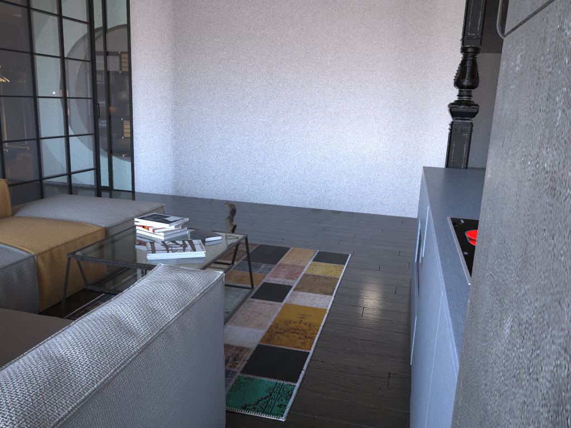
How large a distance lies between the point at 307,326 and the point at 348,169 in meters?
3.27

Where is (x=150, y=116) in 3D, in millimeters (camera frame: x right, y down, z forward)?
(-1704, -1272, 6258)

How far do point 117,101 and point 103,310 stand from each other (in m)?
5.49

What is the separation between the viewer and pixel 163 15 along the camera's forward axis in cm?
594

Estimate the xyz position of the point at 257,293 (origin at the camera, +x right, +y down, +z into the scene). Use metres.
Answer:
(-0.19, 0.50, 3.26)

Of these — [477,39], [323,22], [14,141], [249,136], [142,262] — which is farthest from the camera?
[249,136]

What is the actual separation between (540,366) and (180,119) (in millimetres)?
6161

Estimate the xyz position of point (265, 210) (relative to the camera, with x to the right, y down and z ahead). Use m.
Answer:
(-0.24, -0.08, 5.77)

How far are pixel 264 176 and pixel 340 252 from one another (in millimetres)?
2105

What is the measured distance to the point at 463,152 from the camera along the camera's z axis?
3.62 metres

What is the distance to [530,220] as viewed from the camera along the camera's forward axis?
40 cm

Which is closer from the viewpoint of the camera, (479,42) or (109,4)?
(479,42)

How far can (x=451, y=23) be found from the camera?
5202mm

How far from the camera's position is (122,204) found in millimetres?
3969

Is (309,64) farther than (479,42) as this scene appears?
Yes

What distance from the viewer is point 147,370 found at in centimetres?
125

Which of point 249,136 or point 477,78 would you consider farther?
point 249,136

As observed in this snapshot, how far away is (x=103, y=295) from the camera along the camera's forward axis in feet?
10.0

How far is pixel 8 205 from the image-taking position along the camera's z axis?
3.54 m

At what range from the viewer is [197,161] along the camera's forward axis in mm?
6235

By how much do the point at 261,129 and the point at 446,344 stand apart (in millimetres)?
5160

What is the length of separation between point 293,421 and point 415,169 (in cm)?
413

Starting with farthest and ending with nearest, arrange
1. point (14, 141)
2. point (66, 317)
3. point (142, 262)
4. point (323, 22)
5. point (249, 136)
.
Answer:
point (249, 136), point (323, 22), point (14, 141), point (66, 317), point (142, 262)
